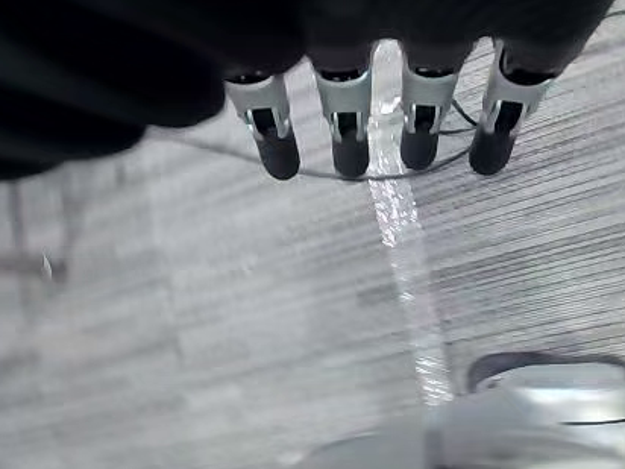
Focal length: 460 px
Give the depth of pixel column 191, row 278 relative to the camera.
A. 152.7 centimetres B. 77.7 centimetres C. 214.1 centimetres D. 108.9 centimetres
B
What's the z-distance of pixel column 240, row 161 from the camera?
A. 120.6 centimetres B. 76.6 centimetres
B
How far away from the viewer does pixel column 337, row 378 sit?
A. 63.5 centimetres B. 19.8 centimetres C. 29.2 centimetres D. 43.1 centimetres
A
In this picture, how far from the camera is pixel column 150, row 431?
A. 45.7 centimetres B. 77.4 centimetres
B
